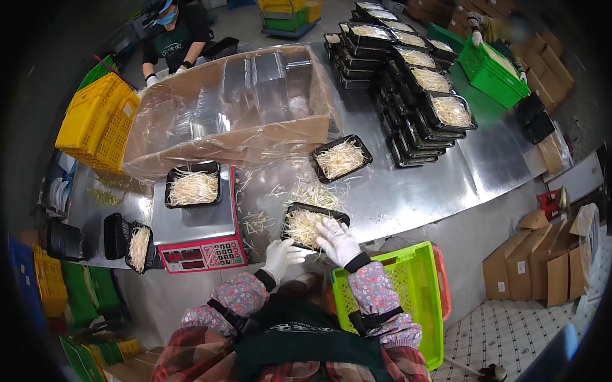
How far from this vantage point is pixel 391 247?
925 mm

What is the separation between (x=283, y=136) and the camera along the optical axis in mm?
568

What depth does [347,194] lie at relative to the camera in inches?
26.07

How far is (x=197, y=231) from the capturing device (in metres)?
0.515

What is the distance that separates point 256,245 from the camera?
1.997 feet

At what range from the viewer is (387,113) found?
2.312ft

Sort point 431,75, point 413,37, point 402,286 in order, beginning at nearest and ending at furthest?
point 431,75 < point 413,37 < point 402,286

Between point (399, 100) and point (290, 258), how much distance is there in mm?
611

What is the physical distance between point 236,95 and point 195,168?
0.412 m

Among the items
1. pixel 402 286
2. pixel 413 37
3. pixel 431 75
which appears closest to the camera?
pixel 431 75

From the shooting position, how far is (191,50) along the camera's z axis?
2.539ft

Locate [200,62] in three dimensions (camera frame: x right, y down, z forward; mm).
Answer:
(-529, -635, 755)

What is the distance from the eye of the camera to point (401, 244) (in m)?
0.902

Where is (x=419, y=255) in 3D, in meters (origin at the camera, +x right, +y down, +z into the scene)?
(0.477, 0.273, 0.732)

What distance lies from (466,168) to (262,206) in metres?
0.903

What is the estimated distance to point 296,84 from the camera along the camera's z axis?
31.34 inches

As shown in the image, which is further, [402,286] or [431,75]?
[402,286]

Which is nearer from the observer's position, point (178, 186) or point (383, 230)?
point (178, 186)

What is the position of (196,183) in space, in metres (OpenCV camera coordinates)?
(-0.300, -0.020, 0.496)

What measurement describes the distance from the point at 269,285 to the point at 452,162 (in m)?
0.866

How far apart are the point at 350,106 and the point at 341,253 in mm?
634

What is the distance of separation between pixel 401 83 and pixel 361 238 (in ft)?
1.744
